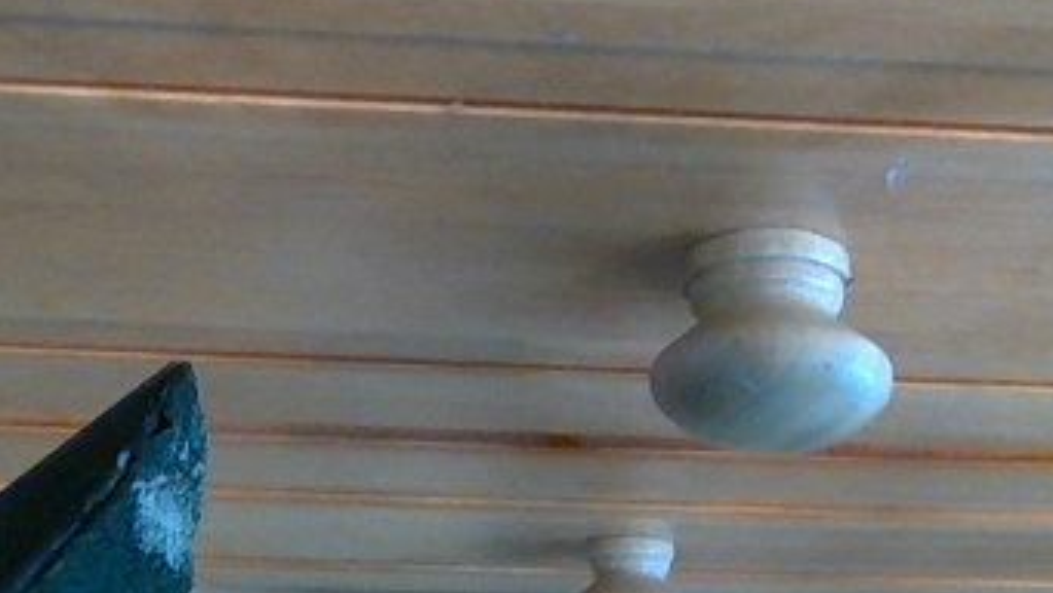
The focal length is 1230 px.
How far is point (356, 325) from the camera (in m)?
0.149
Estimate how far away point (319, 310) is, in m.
0.145
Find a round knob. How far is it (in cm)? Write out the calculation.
Location: (767, 375)
Edges: (771, 230), (771, 449)
Size in the image = 449 - 230 = 219 px
Physical size: about 2.2 cm
Depth = focal length * physical size / size in the image = 1230 * 2.2 / 219 = 12.4 cm
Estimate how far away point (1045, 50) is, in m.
0.094
